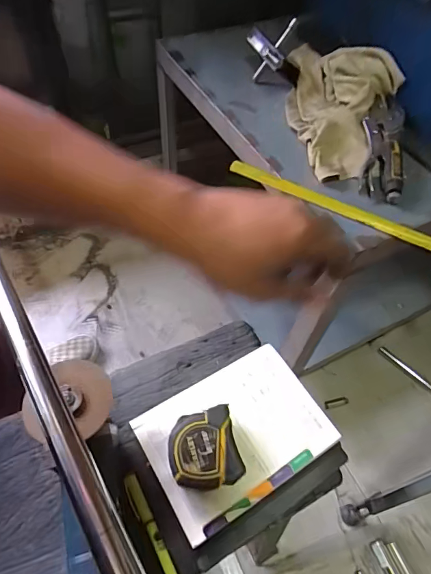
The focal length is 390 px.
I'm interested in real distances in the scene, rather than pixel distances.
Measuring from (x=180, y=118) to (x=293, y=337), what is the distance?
2.414ft

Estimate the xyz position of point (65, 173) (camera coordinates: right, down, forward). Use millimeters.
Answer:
(-113, -86, 294)

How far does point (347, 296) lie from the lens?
865mm

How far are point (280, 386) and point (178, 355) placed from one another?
0.470ft

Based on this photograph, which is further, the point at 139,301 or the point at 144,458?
the point at 139,301

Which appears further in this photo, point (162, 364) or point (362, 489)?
point (362, 489)

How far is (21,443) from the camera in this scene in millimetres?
462

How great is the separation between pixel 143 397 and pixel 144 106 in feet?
2.528

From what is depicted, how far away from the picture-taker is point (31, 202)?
0.297m

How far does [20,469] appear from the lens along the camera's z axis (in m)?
0.449

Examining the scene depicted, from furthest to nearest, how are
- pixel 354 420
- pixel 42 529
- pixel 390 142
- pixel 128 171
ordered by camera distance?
pixel 354 420
pixel 390 142
pixel 42 529
pixel 128 171

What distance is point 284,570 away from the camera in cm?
72.6

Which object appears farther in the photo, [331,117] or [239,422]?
[331,117]

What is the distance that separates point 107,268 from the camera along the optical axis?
3.631 feet

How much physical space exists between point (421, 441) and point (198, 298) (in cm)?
62.0

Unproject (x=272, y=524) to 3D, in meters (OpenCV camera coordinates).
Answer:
(0.063, 0.264, 0.433)

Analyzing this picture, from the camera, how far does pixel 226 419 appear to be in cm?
43.4

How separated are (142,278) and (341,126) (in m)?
0.684

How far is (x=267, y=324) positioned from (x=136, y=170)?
72.4cm

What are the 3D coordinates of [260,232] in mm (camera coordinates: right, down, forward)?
(34, -41, 293)

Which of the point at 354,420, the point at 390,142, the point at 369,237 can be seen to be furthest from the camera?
the point at 354,420

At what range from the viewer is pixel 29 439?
464 mm

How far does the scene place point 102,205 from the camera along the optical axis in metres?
0.302
